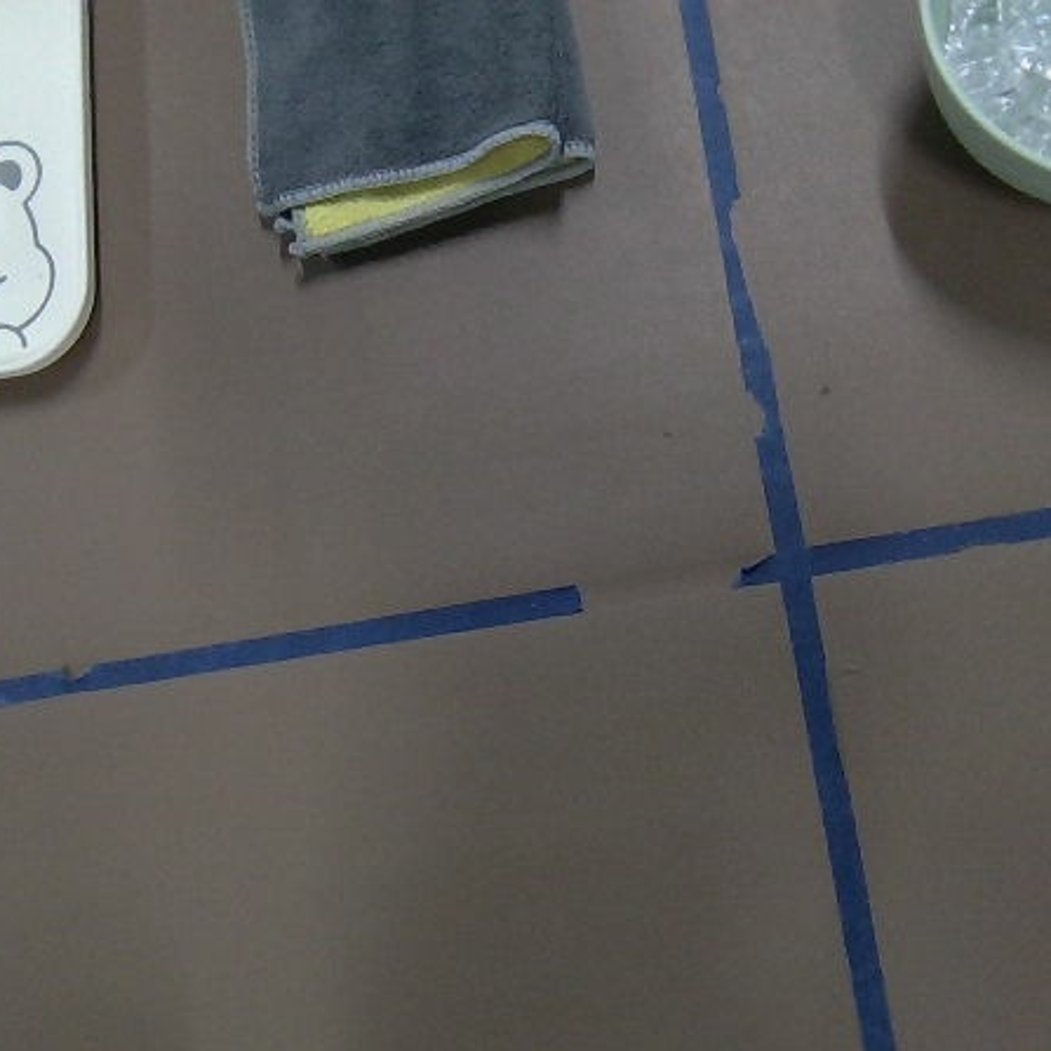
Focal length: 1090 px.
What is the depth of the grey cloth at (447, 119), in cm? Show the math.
Actual span ≈ 12.7 cm
Opposite edges: (251, 129), (589, 113)
Span in the image = √((589 - 251)² + (129 - 113)²) = 338 px
Depth = focal length × actual span / span in the image = 1090 × 12.7 / 338 = 41.0 cm
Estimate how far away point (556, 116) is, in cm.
37.7
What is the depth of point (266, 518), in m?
0.40
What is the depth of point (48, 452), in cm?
42.2
